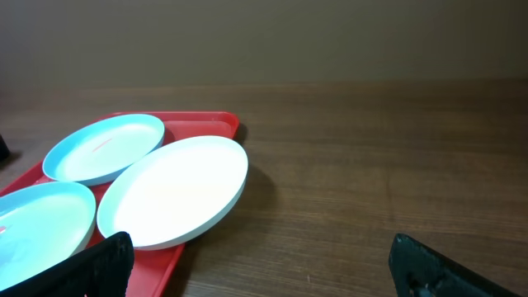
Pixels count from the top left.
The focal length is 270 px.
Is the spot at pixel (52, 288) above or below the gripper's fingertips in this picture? Below.
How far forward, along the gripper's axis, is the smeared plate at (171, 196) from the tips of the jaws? 8.2 inches.
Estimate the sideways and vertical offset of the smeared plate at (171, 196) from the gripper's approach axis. Left 4.5 inches / down 4.9 inches.
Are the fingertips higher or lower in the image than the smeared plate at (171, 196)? Lower.
